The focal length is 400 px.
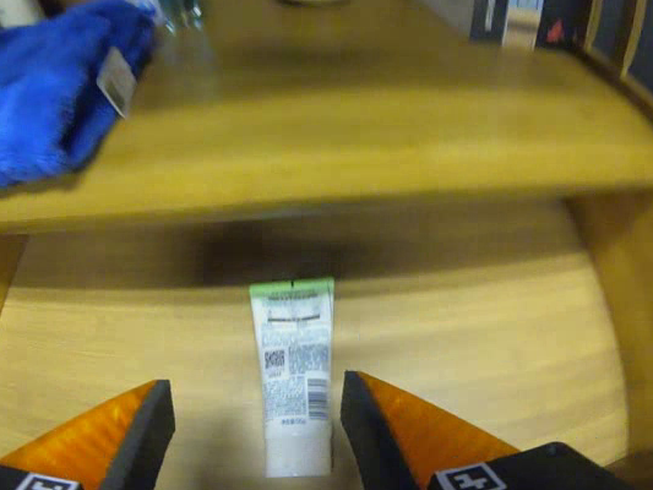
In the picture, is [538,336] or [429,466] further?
[538,336]

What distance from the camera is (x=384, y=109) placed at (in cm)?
21.3

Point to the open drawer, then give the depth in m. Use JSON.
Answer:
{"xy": [475, 324], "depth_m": 0.259}

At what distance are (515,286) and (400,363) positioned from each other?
110mm

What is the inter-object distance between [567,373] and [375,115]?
0.242 metres

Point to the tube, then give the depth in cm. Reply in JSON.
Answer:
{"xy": [294, 375], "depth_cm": 23.4}

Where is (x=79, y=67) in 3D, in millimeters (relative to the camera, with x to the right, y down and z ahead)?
(-128, -110, 165)

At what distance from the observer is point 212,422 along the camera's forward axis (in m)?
0.219

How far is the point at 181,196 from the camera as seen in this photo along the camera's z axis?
0.578 feet

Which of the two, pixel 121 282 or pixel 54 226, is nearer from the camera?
pixel 54 226

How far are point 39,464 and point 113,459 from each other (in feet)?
0.070

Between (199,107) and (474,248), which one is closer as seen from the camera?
(199,107)

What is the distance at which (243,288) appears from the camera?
0.272m

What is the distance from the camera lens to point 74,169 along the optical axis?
0.612ft

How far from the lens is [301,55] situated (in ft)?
0.836

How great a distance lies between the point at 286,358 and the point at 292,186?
12.8 centimetres

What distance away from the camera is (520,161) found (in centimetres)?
18.9

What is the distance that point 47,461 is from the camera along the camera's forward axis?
0.072 metres

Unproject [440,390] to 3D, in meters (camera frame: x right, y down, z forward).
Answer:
(0.076, 0.105, 0.235)
